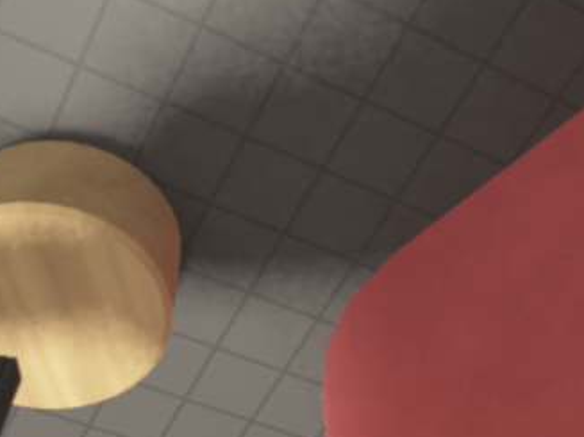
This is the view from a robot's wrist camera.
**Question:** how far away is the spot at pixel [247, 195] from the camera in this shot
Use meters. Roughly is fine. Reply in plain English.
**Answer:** In camera coordinates, the spot at pixel [247, 195] has a depth of 0.15 m.

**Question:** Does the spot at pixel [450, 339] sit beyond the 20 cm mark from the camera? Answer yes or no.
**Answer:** No.

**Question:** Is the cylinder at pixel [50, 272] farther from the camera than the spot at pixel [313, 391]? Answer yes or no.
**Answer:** No.

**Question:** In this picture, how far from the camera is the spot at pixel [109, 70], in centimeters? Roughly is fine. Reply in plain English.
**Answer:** Seen from the camera, the spot at pixel [109, 70] lies at a depth of 14 cm.

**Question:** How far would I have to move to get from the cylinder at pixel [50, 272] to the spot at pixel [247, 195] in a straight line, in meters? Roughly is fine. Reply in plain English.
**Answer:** The cylinder at pixel [50, 272] and the spot at pixel [247, 195] are 0.03 m apart.

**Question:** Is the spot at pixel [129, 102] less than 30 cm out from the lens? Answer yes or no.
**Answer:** Yes.

